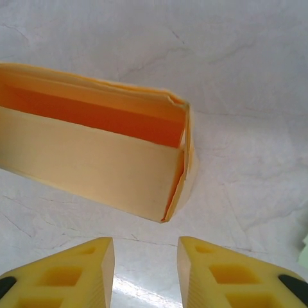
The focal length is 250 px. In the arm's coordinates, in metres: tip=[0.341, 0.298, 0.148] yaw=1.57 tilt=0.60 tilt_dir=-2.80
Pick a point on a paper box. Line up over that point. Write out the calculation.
Paper box: at (76, 155)
Where the gripper would land: (178, 209)
Error right in the picture ~ -0.043 m
Error up in the picture ~ 0.040 m
Picture right, in the arm's axes = (cos(yaw), sin(yaw)) = (cos(1.57), sin(1.57)) = (0.001, 1.000)
Picture up, in the arm's axes = (-sin(yaw), cos(yaw)) = (-1.000, 0.001)
Move = error right * picture right + error up * picture up = -0.043 * (0.001, 1.000) + 0.040 * (-1.000, 0.001) = (-0.040, -0.043) m
New position = tip + move = (0.341, 0.298) + (-0.040, -0.043) = (0.301, 0.255) m
Length of the move = sqrt((-0.040)**2 + (-0.043)**2) = 0.059 m
Already lined up (within 0.02 m)? 0.059 >= 0.02, so no
